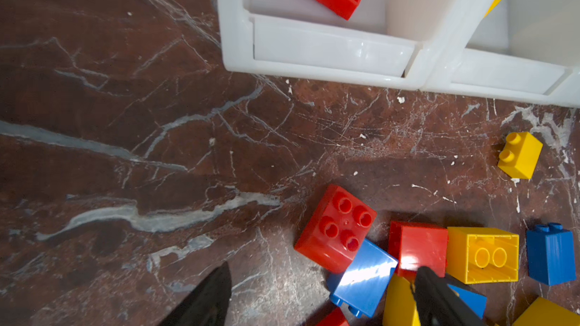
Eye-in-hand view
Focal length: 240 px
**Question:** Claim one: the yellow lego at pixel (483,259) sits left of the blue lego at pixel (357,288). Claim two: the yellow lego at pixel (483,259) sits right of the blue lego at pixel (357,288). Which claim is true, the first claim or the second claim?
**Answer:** The second claim

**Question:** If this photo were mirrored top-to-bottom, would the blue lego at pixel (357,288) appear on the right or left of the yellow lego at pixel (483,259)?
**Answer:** Left

